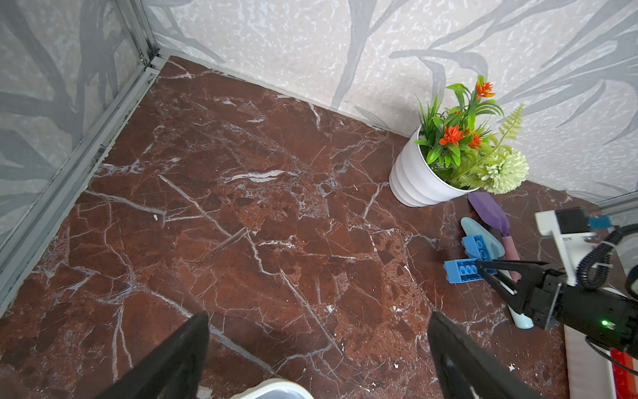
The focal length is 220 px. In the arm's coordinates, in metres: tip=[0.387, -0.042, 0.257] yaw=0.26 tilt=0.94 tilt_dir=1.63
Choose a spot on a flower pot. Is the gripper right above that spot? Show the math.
Flower pot: at (417, 187)
Where the gripper would land: (269, 319)
Gap right in the picture ~ 0.219 m
Gap up in the picture ~ 0.179 m
Picture right, in the arm's axes = (cos(yaw), sin(yaw)) = (cos(0.26), sin(0.26)) = (0.966, 0.257)
Picture up, in the arm's axes = (-sin(yaw), cos(yaw)) = (-0.257, 0.966)
Move = gap right * picture right + gap up * picture up = 0.219 * (0.966, 0.257) + 0.179 * (-0.257, 0.966) = (0.166, 0.229) m
New position = tip + move = (0.387, -0.042) + (0.166, 0.229) = (0.553, 0.187) m
Length of the move = sqrt(0.166**2 + 0.229**2) = 0.283 m
Lined up (within 0.02 m)? 0.283 >= 0.02, so no
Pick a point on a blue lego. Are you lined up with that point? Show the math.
Blue lego: at (462, 270)
Where the gripper would land: (269, 319)
Gap right in the picture ~ 0.299 m
Gap up in the picture ~ 0.061 m
Picture right, in the arm's axes = (cos(yaw), sin(yaw)) = (cos(0.26), sin(0.26)) = (0.966, 0.257)
Picture up, in the arm's axes = (-sin(yaw), cos(yaw)) = (-0.257, 0.966)
Move = gap right * picture right + gap up * picture up = 0.299 * (0.966, 0.257) + 0.061 * (-0.257, 0.966) = (0.273, 0.136) m
New position = tip + move = (0.387, -0.042) + (0.273, 0.136) = (0.660, 0.094) m
Length of the move = sqrt(0.273**2 + 0.136**2) = 0.305 m
Lined up (within 0.02 m)? 0.305 >= 0.02, so no
